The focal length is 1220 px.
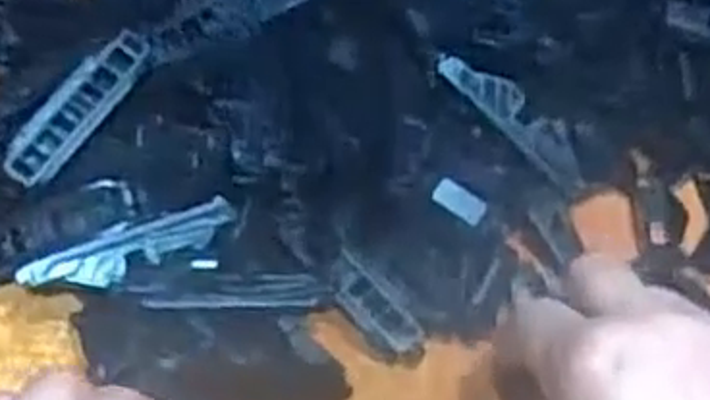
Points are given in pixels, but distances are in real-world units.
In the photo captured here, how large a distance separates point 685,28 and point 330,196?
0.185 meters

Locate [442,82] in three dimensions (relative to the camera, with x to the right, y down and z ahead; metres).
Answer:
(0.035, -0.047, 0.495)

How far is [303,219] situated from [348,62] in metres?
0.065

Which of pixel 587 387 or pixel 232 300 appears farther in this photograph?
pixel 232 300

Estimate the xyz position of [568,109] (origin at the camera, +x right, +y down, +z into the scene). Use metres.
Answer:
(0.092, -0.039, 0.539)

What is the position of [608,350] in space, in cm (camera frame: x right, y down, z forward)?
(7.5, 4.5, 36.5)

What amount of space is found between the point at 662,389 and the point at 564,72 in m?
0.216

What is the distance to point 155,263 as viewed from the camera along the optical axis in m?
0.444

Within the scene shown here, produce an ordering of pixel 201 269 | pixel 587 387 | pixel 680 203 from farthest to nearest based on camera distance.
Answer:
pixel 680 203 → pixel 201 269 → pixel 587 387

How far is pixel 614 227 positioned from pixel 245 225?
0.164 metres

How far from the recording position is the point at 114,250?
44.2 centimetres

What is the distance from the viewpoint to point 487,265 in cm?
47.2

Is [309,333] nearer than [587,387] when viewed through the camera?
No

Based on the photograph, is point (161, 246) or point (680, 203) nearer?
point (161, 246)

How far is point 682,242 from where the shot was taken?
51.6cm

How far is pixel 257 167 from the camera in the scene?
0.462m

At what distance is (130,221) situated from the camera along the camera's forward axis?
44.6 cm

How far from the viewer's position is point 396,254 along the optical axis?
470mm

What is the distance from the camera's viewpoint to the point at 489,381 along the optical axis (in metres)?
0.463

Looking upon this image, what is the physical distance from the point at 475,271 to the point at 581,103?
0.111 m

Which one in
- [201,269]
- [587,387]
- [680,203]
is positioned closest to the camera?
[587,387]

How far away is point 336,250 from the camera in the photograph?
46.6cm

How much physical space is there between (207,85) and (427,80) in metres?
0.087
